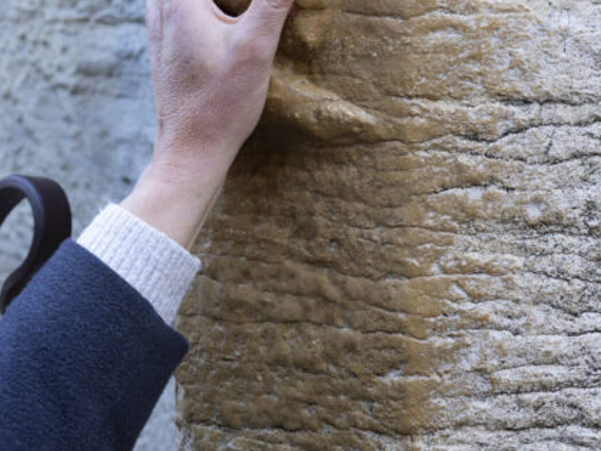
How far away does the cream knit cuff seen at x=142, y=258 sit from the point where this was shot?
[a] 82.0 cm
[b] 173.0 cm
[a] 82.0 cm
